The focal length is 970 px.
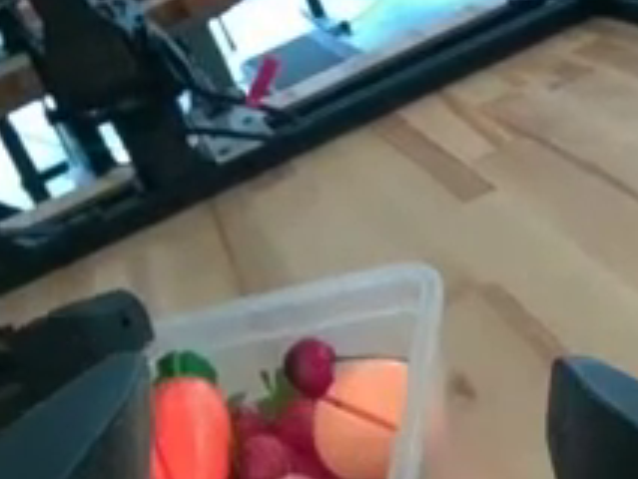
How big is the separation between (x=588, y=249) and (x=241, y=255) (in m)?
0.24

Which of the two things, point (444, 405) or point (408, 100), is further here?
point (408, 100)

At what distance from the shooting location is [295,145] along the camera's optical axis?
787 mm

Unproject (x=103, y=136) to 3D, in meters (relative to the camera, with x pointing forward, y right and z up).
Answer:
(0.820, -0.184, 0.088)

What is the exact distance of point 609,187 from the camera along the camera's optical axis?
0.56 meters

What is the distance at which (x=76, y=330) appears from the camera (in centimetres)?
39.6

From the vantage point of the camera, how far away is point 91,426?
3.36 inches

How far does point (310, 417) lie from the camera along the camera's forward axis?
39.5cm

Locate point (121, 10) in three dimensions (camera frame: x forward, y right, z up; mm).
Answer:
(685, -141, 163)

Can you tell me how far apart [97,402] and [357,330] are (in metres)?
0.34

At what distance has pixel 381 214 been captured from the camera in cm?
63.9

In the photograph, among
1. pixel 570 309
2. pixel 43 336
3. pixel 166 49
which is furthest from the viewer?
pixel 166 49

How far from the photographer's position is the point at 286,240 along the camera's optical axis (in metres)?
0.66

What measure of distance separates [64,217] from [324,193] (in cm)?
23.9

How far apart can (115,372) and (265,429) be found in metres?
0.31

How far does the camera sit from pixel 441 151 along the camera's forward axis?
0.69 m

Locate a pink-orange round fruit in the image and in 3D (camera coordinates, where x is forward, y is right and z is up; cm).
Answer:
[363, 414], at (37.5, 1.7, -6.7)
